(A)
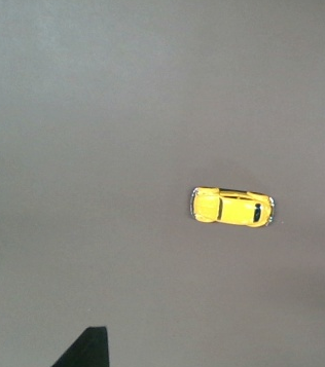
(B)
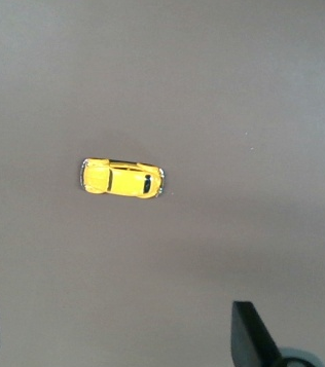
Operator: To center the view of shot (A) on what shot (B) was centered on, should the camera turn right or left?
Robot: Right.
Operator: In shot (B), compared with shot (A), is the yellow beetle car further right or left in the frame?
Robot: Left.
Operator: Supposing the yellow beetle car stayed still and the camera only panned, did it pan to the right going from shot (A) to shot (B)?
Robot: Yes.
